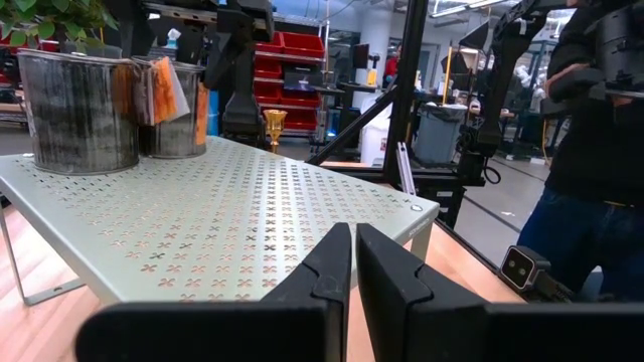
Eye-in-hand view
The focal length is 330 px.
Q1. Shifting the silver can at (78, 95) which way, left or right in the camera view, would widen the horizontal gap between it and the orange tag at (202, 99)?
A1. left

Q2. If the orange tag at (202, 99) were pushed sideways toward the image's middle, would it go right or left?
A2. right

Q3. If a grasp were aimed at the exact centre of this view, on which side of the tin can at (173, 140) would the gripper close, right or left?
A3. right

